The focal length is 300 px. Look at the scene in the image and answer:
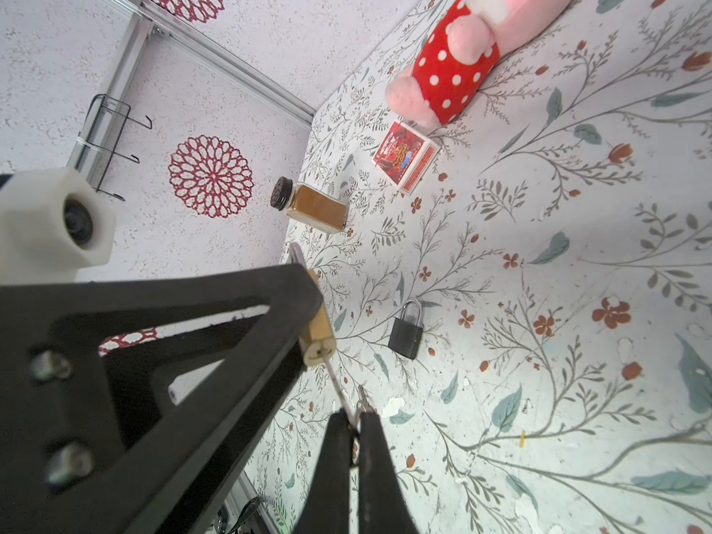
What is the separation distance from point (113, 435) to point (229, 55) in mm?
783

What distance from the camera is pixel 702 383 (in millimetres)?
137

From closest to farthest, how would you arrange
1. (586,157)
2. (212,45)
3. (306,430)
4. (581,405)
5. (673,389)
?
(673,389)
(581,405)
(586,157)
(306,430)
(212,45)

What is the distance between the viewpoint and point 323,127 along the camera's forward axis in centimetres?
64.1

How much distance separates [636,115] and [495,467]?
22.7 cm

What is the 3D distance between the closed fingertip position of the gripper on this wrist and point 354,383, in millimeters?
252

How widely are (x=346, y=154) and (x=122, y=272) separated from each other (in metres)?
0.460

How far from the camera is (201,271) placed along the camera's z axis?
63.0 cm

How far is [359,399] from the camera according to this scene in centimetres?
31.9

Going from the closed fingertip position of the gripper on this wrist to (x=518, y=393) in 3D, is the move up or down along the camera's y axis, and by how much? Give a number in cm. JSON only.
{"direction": "down", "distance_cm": 2.9}

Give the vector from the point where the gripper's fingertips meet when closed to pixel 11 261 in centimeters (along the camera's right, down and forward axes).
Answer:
(-12.0, -5.0, 0.9)

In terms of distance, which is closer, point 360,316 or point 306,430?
point 360,316

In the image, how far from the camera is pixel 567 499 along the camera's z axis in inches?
6.50

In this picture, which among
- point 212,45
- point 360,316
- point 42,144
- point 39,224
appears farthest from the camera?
point 212,45

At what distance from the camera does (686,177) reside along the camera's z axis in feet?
0.518

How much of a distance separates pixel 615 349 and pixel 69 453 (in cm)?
22.5

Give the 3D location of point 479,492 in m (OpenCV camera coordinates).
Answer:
(0.082, 0.140, 0.202)

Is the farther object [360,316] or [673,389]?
[360,316]

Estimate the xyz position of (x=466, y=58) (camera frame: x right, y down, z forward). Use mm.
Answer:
(88, -156, 235)

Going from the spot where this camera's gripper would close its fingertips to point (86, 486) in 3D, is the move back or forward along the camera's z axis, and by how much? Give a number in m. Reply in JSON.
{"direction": "back", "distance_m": 0.038}

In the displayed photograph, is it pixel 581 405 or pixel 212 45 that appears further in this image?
pixel 212 45

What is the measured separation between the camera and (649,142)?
17.4 centimetres

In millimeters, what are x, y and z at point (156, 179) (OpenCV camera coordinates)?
(-396, -163, 589)

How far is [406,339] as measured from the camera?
0.901 ft

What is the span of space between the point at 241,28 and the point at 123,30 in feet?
0.726

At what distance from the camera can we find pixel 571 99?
0.218 m

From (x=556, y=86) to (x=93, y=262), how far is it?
12.43 inches
